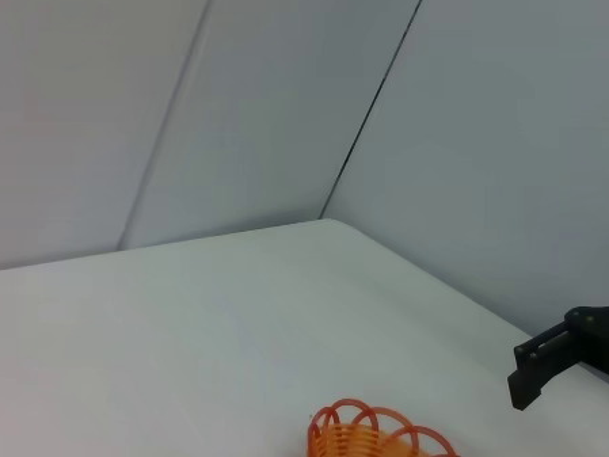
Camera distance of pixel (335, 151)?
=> About 95.1 centimeters.
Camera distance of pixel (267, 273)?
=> About 76.7 centimeters.
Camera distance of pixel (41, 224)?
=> About 58.6 centimeters.
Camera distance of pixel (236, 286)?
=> About 71.0 centimeters.
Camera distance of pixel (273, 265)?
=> About 79.0 centimeters.
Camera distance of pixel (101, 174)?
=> About 61.2 centimeters.
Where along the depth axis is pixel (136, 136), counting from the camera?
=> About 62.5 centimeters.
